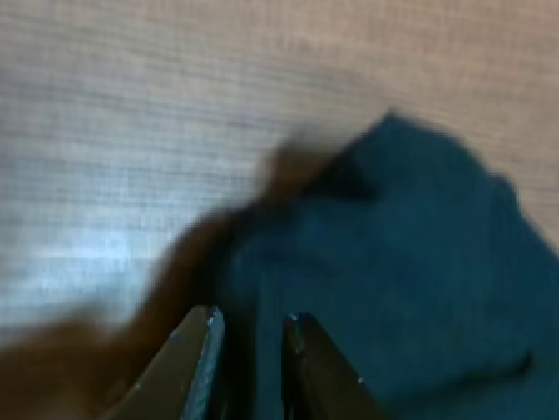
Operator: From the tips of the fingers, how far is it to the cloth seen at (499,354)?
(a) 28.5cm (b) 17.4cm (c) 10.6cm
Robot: c
